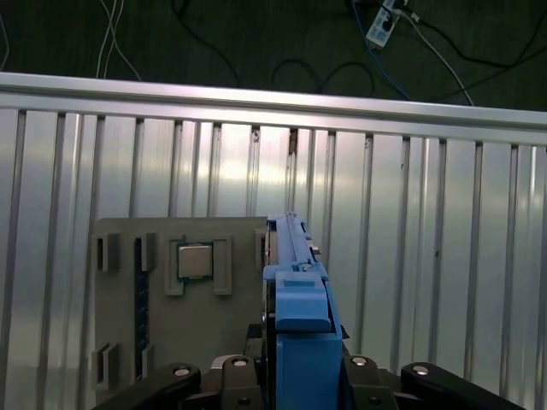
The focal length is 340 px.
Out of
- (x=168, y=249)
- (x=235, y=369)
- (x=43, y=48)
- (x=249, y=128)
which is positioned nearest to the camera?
(x=235, y=369)

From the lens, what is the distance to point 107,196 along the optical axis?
0.35 meters

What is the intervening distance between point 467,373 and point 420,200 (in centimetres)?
19.4

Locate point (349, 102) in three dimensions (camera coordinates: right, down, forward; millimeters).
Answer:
(83, -112, 356)

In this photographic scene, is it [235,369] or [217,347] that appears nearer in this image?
[235,369]

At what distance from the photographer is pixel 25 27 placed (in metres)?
1.19

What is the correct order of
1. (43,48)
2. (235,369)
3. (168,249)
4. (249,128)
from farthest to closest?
(43,48) > (249,128) > (168,249) > (235,369)

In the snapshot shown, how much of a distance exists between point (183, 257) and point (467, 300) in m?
0.30

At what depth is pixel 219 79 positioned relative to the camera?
119.8 cm

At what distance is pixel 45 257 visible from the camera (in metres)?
0.34

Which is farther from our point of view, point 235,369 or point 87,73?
point 87,73

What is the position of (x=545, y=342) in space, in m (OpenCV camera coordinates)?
(0.294, 0.144, 0.360)

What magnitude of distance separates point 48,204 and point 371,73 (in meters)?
1.16

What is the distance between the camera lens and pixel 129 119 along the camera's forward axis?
1.142 ft

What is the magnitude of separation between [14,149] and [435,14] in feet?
4.60

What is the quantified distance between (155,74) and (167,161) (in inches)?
39.17

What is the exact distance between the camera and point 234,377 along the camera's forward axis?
0.331ft

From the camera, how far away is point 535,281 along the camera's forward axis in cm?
36.1

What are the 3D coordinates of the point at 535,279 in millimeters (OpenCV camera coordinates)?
(285, 77, 361)

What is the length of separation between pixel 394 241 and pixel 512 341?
0.549 feet

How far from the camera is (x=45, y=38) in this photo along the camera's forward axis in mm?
1191

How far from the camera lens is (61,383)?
33.9 cm

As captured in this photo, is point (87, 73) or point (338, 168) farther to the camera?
point (87, 73)
